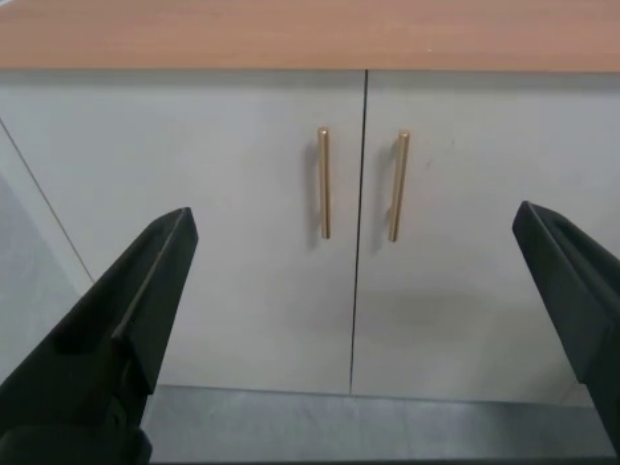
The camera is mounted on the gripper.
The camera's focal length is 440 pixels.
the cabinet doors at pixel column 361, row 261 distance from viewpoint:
59 centimetres
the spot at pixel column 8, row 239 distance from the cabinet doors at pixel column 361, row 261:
46 centimetres
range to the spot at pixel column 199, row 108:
45 centimetres
